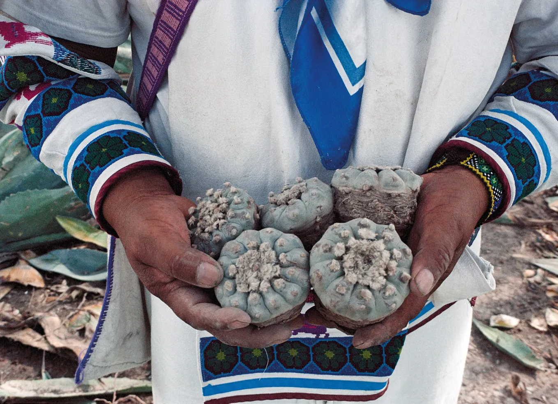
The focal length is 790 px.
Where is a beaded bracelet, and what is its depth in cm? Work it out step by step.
Position in the image: (478, 171)
Opposite edges: (449, 149), (500, 203)
Size in pixels = √((500 - 449)² + (203 - 149)²) = 74 px
Real size ≈ 7.0 cm
Depth = focal length · real size / size in pixels = 790 · 7.0 / 74 = 74.7 cm
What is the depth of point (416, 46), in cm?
72.4
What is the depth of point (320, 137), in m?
0.737
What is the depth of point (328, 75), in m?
0.722
